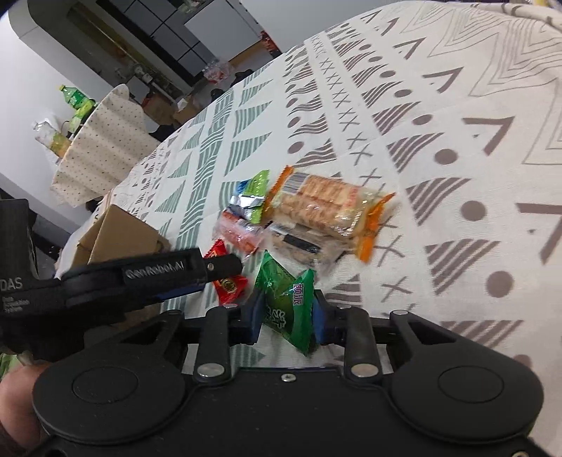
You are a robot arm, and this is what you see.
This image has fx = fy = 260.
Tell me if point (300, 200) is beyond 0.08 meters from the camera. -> yes
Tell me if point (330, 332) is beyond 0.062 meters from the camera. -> yes
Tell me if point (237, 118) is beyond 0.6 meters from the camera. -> no
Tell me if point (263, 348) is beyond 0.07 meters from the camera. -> yes
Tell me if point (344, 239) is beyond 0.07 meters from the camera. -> yes
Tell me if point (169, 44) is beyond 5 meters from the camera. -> no
